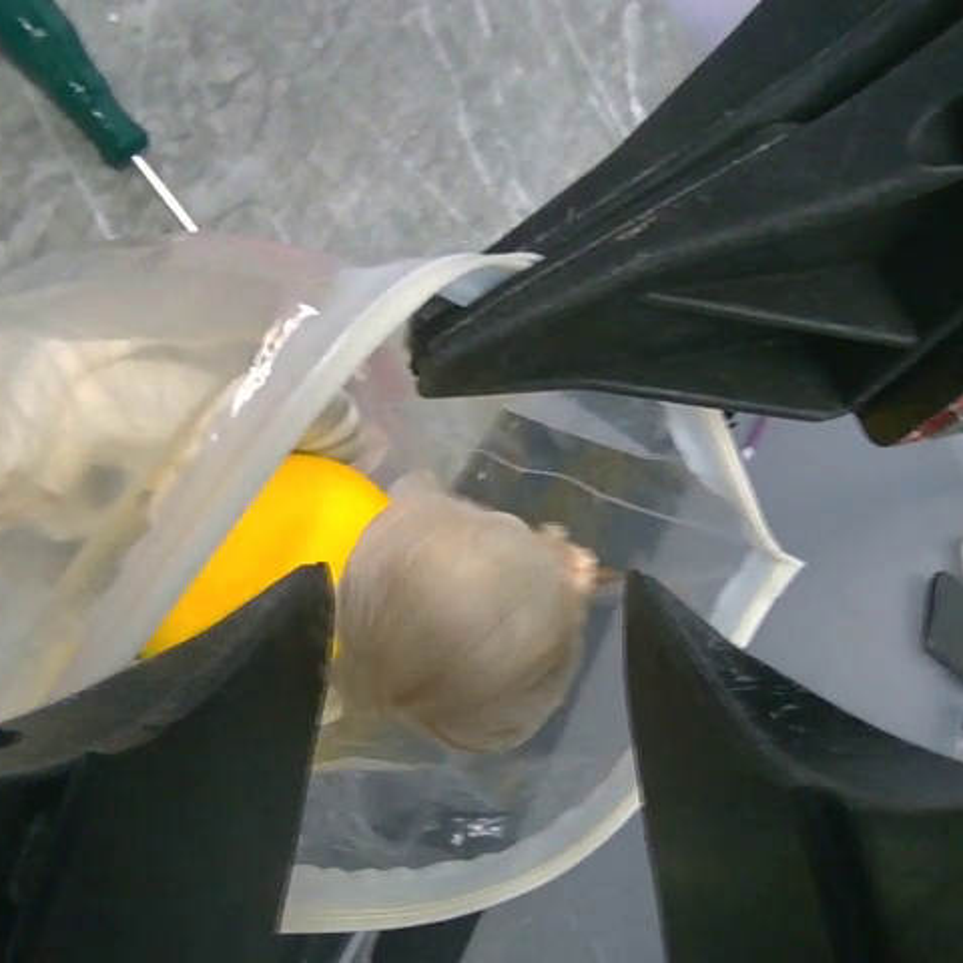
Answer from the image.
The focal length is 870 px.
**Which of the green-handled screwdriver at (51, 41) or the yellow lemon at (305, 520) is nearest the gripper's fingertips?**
The yellow lemon

